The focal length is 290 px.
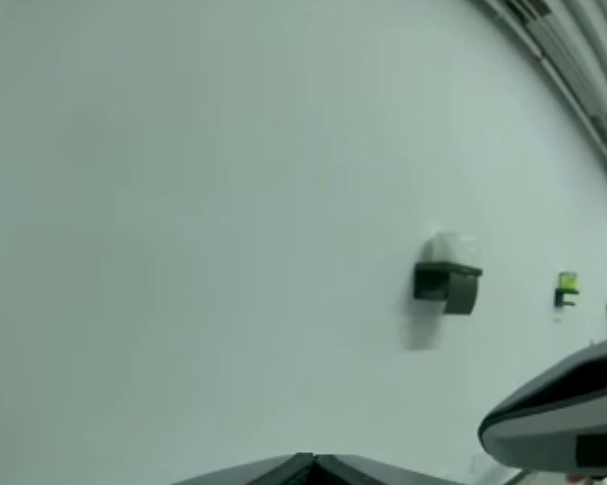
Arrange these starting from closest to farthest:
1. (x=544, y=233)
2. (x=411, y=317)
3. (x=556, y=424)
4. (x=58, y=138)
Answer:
(x=556, y=424) < (x=58, y=138) < (x=411, y=317) < (x=544, y=233)

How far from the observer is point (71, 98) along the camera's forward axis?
440mm

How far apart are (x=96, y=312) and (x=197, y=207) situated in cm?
25.4

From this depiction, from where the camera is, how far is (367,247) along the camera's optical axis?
67.7 centimetres

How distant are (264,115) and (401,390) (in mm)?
745

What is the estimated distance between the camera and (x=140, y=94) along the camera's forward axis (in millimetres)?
496

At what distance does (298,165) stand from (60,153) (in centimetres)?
44.9

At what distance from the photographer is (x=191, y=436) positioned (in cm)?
44.5

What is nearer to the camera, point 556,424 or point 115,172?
point 556,424

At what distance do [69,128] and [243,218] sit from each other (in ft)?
1.176

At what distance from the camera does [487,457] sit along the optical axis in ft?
2.813

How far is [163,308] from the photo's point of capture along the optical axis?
467 mm

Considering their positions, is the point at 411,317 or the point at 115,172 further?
the point at 411,317

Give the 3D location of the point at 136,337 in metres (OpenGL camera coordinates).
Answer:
(-0.291, -0.151, -0.438)

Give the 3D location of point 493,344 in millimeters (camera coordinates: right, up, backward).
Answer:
(697, -341, -889)

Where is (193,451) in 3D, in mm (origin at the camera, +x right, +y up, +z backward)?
(-219, -394, -441)

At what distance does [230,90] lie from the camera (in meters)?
0.574

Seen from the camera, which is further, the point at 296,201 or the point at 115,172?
the point at 296,201

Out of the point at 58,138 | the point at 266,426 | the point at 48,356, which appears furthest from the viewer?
the point at 266,426

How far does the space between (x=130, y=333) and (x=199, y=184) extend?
292 millimetres

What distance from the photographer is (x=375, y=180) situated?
27.86 inches

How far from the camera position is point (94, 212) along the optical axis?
0.439m

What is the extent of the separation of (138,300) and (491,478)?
5.050 ft
